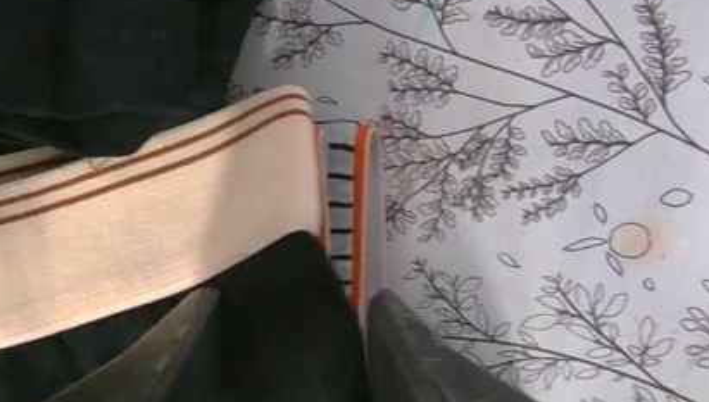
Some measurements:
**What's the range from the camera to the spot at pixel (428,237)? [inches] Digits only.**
7

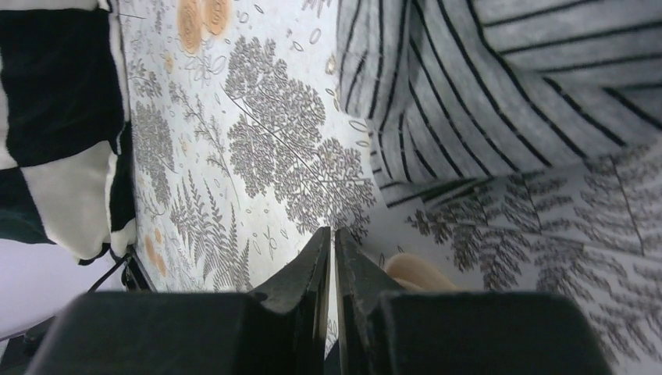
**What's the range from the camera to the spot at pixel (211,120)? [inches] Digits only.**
9

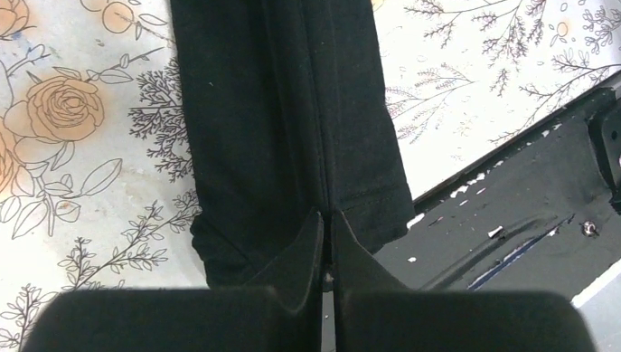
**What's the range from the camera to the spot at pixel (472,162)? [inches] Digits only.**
9

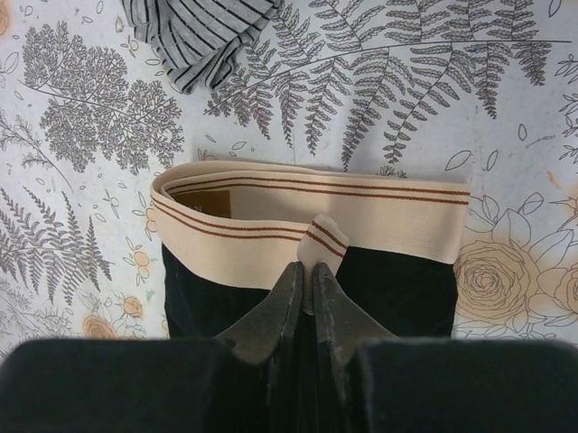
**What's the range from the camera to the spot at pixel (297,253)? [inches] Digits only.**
6

